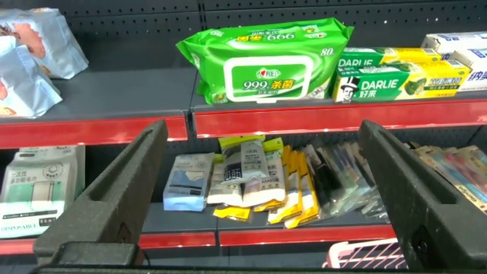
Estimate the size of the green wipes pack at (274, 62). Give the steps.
Actual span ≈ 18.4 cm
Edge pixels: (198, 69), (339, 57)
Apparent span = √((339 - 198)² + (69 - 57)²) = 142 px
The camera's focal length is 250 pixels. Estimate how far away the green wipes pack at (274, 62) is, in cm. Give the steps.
Depth = focal length · actual span / apparent span = 250 · 18.4 / 142 = 32.4 cm
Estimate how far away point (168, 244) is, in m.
0.685
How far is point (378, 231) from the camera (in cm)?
63.0
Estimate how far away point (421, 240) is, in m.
0.082
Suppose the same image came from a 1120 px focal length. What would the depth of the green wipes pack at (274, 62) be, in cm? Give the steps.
Depth = focal length · actual span / apparent span = 1120 · 18.4 / 142 = 145.1 cm
